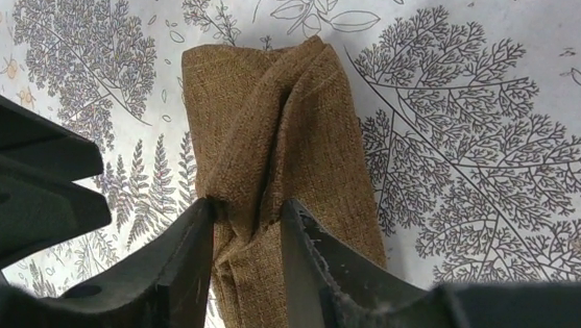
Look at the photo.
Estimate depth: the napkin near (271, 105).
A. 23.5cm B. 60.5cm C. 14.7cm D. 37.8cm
C
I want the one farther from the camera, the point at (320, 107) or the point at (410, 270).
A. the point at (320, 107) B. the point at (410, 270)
B
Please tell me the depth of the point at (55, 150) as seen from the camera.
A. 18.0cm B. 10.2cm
A
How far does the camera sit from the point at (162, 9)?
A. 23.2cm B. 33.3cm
A
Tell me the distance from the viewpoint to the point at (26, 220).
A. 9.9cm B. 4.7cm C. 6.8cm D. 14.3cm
D
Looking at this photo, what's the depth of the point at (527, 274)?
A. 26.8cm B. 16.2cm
B
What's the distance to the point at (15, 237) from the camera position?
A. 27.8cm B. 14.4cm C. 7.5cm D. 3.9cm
B
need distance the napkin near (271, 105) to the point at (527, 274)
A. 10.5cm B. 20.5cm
A
